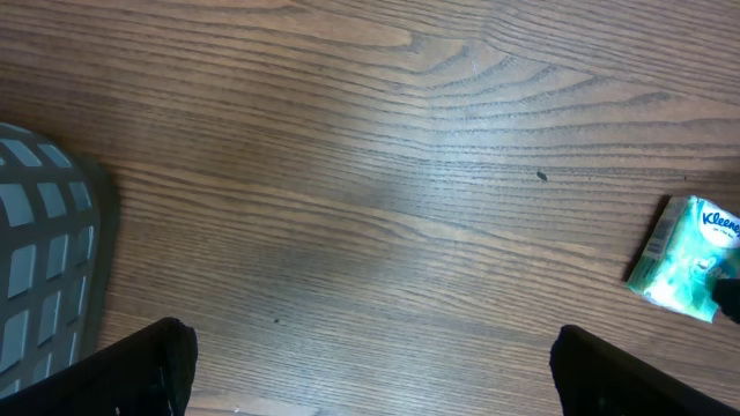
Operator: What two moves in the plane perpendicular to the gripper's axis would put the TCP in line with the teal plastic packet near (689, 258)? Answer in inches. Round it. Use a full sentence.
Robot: The sideways and vertical offset from the gripper's axis to the teal plastic packet near (689, 258) is 8 in to the right and 3 in down.
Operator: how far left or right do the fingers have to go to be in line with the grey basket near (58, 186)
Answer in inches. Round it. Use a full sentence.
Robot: The side offset from the fingertips to the grey basket near (58, 186) works out to 6 in to the left.
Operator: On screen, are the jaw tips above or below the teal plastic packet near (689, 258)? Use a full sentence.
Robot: In the picture, the jaw tips are below the teal plastic packet near (689, 258).
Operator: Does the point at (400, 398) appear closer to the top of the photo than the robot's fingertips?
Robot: No.
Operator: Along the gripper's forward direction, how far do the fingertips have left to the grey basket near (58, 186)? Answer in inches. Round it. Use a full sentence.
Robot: Moving straight along its axis, the tool tip reaches the level of the grey basket near (58, 186) after 4 in.
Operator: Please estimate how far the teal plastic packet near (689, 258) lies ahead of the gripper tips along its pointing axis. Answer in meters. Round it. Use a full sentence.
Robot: In the pointing direction, the distance still to close between the jaws and the teal plastic packet near (689, 258) is 0.14 m.
